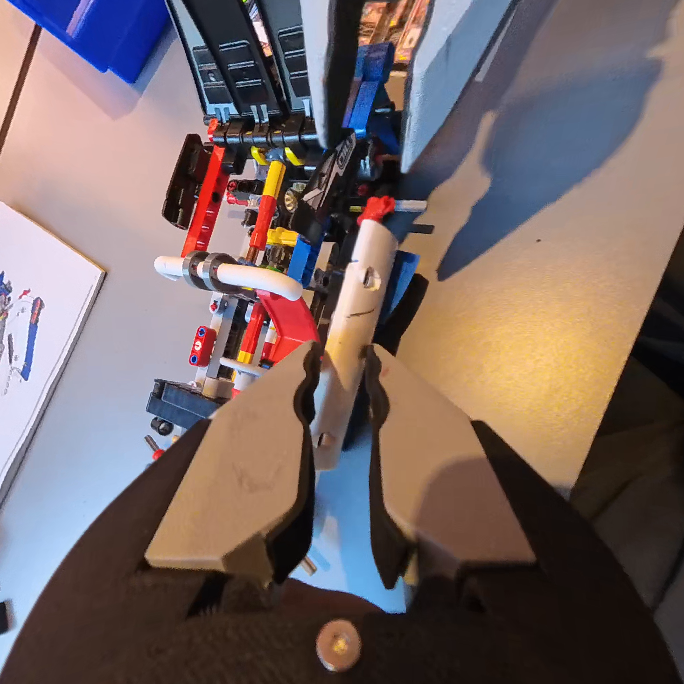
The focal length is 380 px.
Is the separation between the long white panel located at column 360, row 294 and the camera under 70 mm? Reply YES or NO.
NO
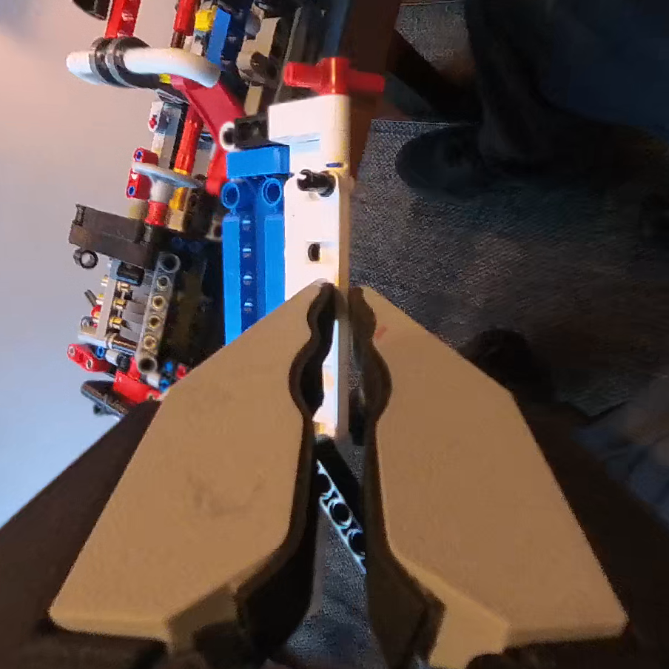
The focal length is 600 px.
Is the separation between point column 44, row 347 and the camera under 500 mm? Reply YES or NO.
YES
